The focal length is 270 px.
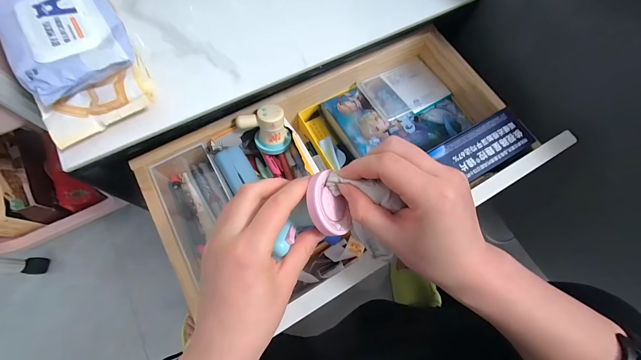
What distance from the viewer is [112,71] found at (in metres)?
0.27

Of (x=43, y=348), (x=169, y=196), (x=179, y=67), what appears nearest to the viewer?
(x=179, y=67)

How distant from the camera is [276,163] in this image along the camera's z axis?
399 millimetres

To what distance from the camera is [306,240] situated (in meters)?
0.22

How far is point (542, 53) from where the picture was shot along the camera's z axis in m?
0.35

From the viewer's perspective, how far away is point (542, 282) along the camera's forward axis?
0.671 ft

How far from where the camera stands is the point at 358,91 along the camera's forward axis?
0.44m

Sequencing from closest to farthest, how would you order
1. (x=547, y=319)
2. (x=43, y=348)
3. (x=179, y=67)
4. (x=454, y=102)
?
(x=547, y=319), (x=179, y=67), (x=454, y=102), (x=43, y=348)

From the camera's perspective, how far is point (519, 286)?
19.5 cm

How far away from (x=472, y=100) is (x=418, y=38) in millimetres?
130

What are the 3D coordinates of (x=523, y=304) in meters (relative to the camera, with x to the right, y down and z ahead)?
(0.138, 0.084, 0.186)

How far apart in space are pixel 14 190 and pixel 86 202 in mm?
112

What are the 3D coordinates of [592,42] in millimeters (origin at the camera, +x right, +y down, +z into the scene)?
(300, -152, 303)

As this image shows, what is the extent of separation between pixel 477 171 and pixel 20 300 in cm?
100.3

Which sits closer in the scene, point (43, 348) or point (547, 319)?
point (547, 319)

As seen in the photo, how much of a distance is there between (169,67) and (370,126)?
27.0cm

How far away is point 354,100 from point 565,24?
0.26 metres

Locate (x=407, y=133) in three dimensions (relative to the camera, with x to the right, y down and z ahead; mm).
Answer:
(131, -70, 412)

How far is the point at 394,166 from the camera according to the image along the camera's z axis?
0.580 ft

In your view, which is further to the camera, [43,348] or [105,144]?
[43,348]

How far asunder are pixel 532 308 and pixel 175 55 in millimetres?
417

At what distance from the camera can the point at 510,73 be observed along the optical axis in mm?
396

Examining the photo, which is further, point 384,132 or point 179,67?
point 384,132
